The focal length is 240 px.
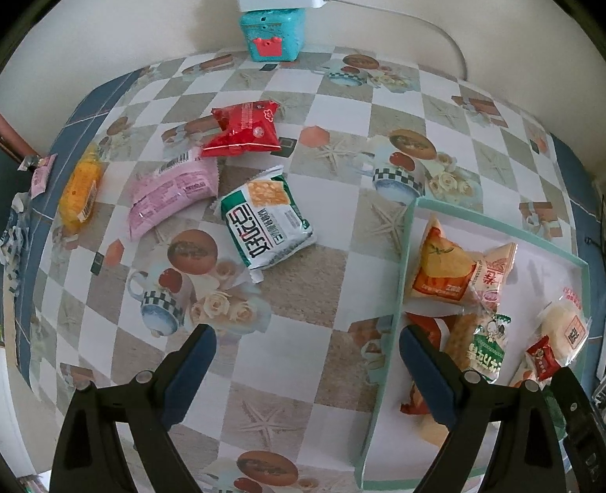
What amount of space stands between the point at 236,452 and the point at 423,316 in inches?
7.47

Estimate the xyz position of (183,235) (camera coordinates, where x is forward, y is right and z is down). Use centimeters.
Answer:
(20.0, -10.9, -1.1)

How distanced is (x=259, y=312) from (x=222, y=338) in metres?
0.04

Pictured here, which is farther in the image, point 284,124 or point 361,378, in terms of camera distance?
point 284,124

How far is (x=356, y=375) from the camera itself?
159mm

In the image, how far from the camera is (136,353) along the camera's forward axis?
0.553 feet

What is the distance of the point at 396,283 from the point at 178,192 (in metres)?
0.19

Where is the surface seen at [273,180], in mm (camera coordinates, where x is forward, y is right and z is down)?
(185, -24, -52)

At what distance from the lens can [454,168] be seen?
20.8cm

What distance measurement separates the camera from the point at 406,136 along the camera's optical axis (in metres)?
0.22

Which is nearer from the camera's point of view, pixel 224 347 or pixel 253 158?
pixel 224 347

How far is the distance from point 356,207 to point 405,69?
0.860 ft

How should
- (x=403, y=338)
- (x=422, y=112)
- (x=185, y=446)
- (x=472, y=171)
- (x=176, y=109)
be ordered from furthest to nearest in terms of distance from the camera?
(x=176, y=109) > (x=422, y=112) > (x=472, y=171) > (x=185, y=446) > (x=403, y=338)

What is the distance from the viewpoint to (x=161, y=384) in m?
0.06

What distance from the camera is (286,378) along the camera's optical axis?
16.1cm

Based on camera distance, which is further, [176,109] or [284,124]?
[176,109]

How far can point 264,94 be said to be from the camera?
25.2 cm

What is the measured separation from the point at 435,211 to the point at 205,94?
31.4cm

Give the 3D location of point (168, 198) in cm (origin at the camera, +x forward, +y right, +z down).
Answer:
(18.0, -11.5, -4.3)

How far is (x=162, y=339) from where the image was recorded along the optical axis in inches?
6.80

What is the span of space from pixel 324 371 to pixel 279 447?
0.08m

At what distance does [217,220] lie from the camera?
0.664 feet

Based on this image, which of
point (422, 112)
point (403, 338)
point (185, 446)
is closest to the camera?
point (403, 338)
